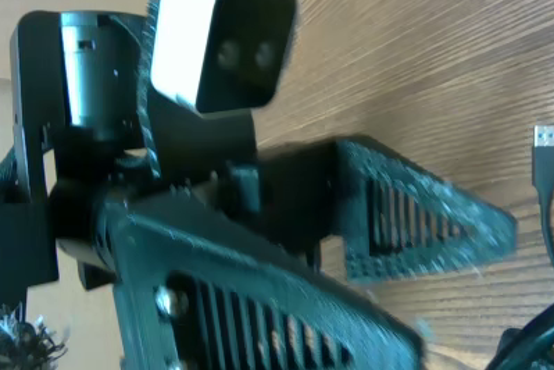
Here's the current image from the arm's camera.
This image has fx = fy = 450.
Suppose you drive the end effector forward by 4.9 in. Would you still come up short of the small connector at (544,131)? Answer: Yes.
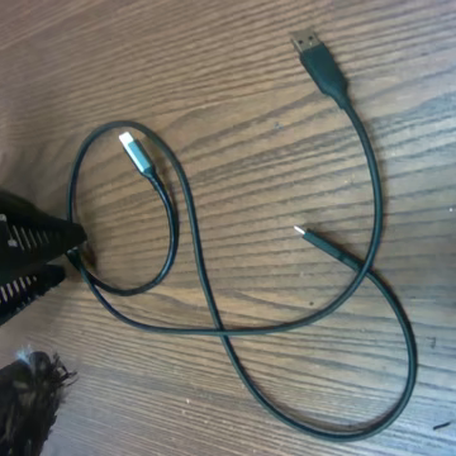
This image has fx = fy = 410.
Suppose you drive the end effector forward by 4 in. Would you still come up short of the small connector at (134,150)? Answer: Yes.
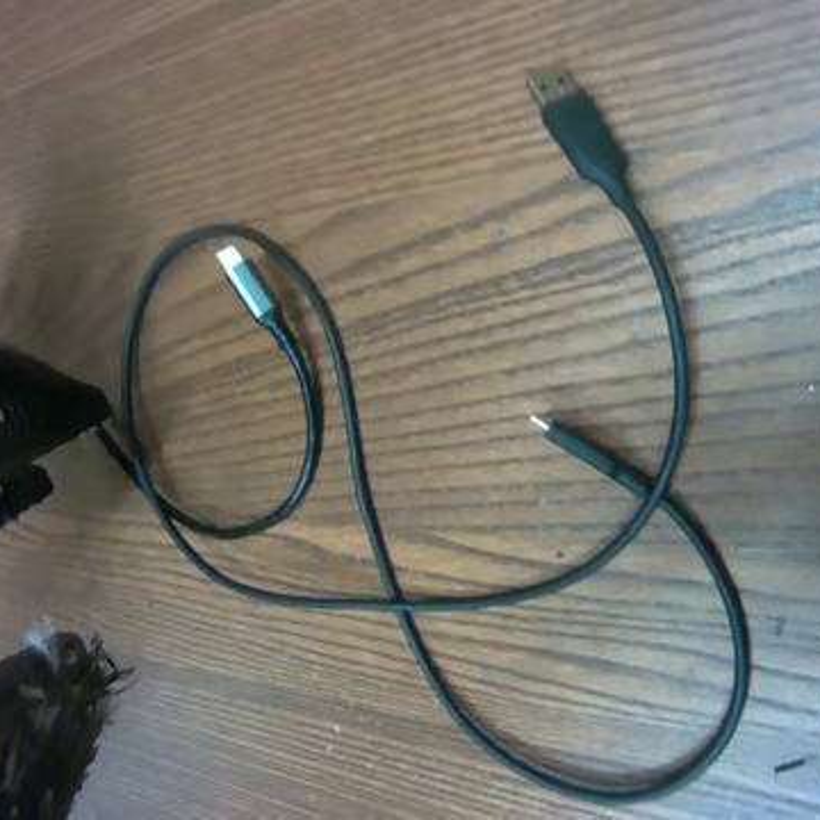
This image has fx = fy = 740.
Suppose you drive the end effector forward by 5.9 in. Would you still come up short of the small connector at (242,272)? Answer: Yes.
